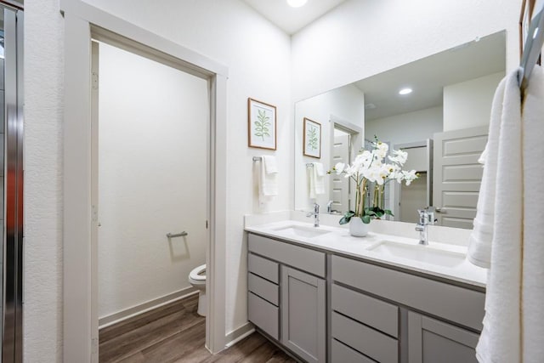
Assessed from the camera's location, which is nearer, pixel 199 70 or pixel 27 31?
pixel 27 31

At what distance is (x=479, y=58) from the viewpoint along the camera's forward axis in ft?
4.21

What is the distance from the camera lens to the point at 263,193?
1902 mm

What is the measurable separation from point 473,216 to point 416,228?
294 mm

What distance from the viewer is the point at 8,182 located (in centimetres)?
98

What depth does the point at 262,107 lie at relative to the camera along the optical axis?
199 cm

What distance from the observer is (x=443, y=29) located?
1.39m

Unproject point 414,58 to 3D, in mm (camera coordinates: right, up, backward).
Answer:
(943, 816, -1505)

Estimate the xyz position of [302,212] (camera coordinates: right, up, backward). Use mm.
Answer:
(289, -293, -2178)

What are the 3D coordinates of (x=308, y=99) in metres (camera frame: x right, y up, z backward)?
(0.34, 0.77, -2.12)

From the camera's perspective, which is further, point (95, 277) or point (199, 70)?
point (199, 70)

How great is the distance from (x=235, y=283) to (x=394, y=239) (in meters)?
1.22

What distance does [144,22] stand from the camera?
1.34m

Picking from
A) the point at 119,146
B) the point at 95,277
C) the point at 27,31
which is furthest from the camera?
the point at 119,146

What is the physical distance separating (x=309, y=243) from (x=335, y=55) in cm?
156

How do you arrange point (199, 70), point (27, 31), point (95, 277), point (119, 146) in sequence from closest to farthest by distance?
point (27, 31) < point (95, 277) < point (199, 70) < point (119, 146)

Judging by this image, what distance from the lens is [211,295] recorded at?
166 centimetres

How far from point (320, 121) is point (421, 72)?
81 centimetres

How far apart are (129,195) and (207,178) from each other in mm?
961

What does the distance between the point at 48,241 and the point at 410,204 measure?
2.05 metres

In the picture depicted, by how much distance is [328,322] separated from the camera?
1.32 metres

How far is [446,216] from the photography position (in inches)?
54.6

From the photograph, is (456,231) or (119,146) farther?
(119,146)
